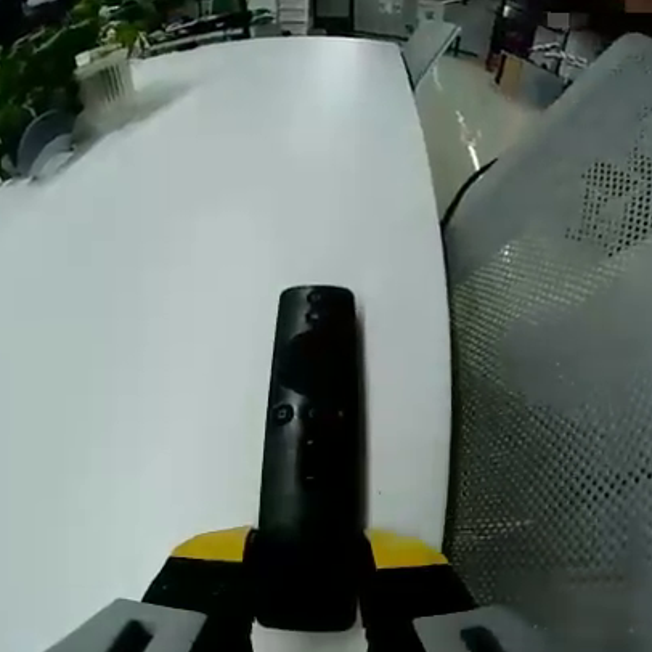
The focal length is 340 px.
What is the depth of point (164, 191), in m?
0.236
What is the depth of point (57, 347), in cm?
16.5
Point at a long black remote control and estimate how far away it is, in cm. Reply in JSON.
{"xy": [305, 541], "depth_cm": 10.0}
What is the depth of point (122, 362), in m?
0.159
